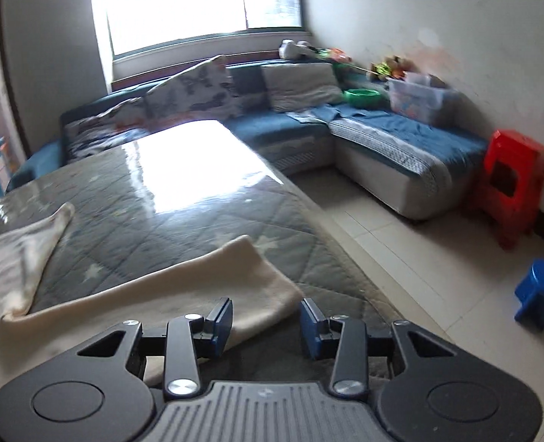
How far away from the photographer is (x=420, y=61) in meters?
1.56

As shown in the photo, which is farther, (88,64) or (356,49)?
(356,49)

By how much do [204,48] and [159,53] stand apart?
438 millimetres

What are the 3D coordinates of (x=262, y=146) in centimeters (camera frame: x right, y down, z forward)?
(-5.3, -43.0, 159.6)

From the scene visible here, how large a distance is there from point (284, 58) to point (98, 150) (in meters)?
1.62

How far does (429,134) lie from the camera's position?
1323 millimetres

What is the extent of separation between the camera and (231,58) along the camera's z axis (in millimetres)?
2253

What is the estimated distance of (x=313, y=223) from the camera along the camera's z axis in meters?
0.25

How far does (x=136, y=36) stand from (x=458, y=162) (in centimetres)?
284.7

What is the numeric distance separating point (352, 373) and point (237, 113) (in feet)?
6.65

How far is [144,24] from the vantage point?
2.05 m

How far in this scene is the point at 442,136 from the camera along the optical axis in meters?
1.30

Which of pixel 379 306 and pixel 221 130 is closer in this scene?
pixel 379 306

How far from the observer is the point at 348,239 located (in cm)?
23.1

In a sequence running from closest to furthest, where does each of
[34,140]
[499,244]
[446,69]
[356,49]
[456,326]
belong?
[456,326]
[499,244]
[446,69]
[34,140]
[356,49]

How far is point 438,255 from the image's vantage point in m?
1.12

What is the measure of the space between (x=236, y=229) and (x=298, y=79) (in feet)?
6.74

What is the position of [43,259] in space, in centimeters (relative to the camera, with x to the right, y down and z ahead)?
(-24.2, 3.7, 22.4)

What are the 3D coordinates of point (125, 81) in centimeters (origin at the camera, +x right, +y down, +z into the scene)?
(-120.8, -118.1, 191.4)

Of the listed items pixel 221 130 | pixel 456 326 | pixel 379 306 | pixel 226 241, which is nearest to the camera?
pixel 379 306

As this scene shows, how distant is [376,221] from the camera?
136.0cm

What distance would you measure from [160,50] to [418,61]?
7.263ft

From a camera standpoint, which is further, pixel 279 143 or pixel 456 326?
pixel 279 143
